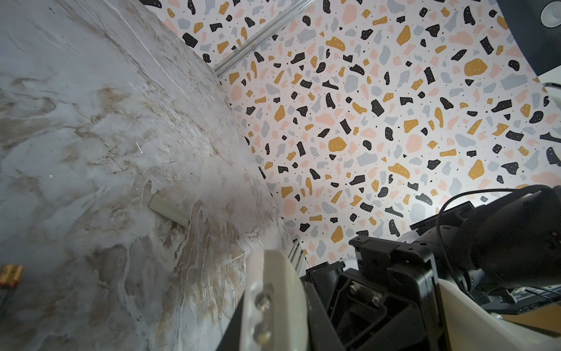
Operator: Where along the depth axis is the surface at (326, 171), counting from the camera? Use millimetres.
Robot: 769 millimetres.
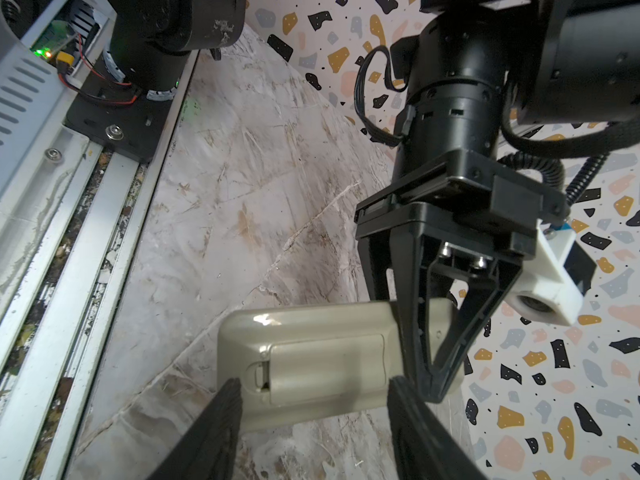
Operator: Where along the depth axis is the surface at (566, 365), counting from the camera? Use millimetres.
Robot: 566 millimetres.
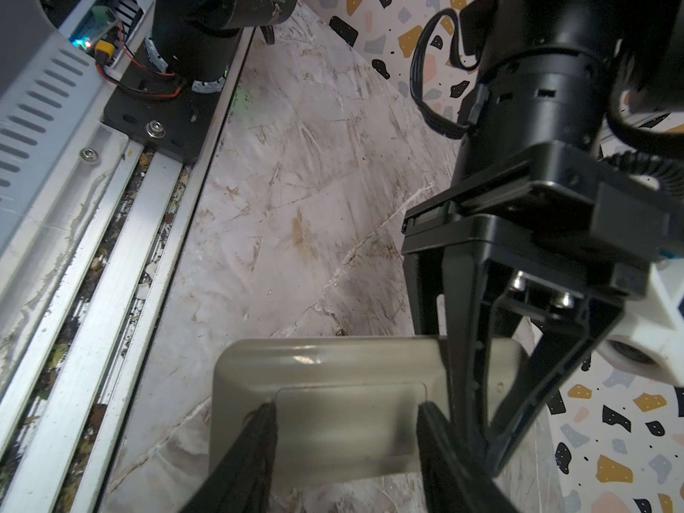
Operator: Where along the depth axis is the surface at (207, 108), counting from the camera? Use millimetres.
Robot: 285 millimetres.
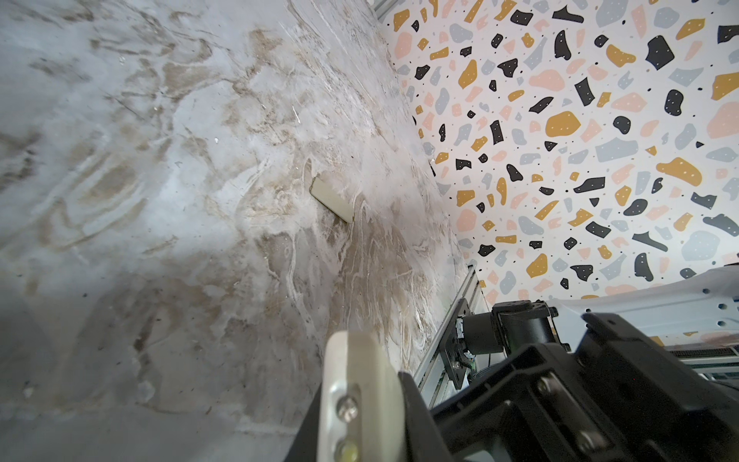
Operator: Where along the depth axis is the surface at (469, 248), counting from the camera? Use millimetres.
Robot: 744 millimetres.
